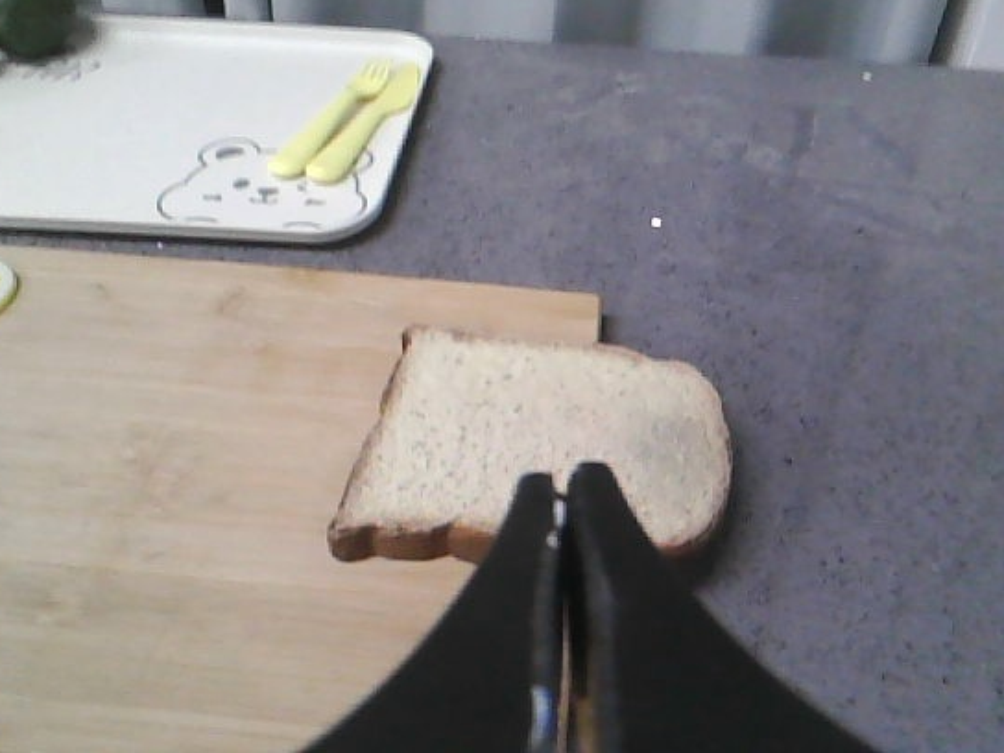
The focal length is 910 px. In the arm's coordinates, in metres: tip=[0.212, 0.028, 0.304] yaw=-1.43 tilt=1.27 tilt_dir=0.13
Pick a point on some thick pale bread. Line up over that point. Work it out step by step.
Thick pale bread: at (482, 412)
Spot straight below the gripper: below the image
Gap right in the image ≈ -0.033 m
Gap up in the image ≈ 0.181 m
Image right, in the arm's axes = (cos(yaw), sin(yaw)) = (cos(-1.43), sin(-1.43)) = (0.140, -0.990)
Image up, in the arm's axes = (-sin(yaw), cos(yaw)) = (0.990, 0.140)
Move = gap right × image right + gap up × image up = -0.033 × (0.140, -0.990) + 0.181 × (0.990, 0.140) = (0.175, 0.058) m
Target = tip + move = (0.212, 0.028) + (0.175, 0.058) = (0.387, 0.086) m
Distance to move = √(0.175² + 0.058²) = 0.184 m
Lined up before moving (within 0.02 m)? 0.184 ≥ 0.02, so no
